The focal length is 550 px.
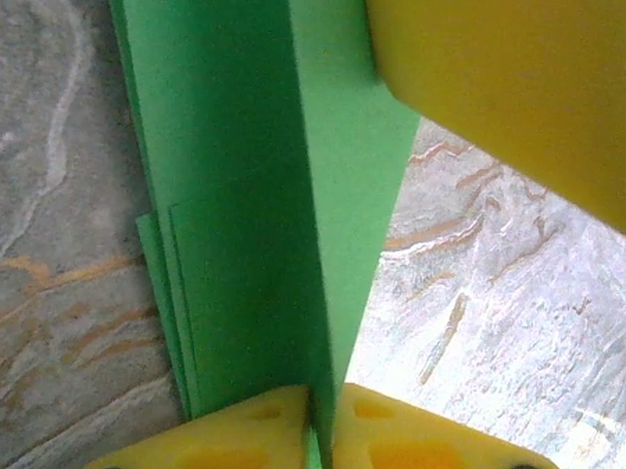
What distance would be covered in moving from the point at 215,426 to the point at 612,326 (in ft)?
0.660

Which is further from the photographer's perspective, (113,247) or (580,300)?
(580,300)

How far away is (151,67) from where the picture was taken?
0.219 ft

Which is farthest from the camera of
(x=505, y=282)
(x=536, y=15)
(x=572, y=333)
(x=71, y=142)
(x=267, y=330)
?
(x=572, y=333)

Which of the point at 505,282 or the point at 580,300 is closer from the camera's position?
the point at 505,282

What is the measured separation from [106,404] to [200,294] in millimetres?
19

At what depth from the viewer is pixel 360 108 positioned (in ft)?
0.289

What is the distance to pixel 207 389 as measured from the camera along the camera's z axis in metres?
0.082

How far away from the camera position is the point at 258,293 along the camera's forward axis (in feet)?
0.276

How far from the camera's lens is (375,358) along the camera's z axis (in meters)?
0.113

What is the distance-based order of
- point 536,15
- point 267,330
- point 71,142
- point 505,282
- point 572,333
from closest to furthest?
point 536,15 → point 71,142 → point 267,330 → point 505,282 → point 572,333

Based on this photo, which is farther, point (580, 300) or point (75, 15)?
point (580, 300)

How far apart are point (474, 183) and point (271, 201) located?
6.5 cm

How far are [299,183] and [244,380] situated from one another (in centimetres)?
3.2

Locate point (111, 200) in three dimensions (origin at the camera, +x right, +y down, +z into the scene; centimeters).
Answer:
(-2.5, -0.4, 6.8)

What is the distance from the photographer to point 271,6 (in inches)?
2.94

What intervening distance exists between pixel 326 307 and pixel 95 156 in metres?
0.043

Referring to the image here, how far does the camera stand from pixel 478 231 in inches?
5.29

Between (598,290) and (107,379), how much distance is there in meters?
0.188

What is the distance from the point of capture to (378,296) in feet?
0.360

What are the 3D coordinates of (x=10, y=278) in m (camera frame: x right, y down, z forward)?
(-0.034, 0.005, 0.061)

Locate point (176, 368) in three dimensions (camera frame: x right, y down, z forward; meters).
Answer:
(-0.019, 0.019, 0.078)

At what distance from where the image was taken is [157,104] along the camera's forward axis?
2.68 inches
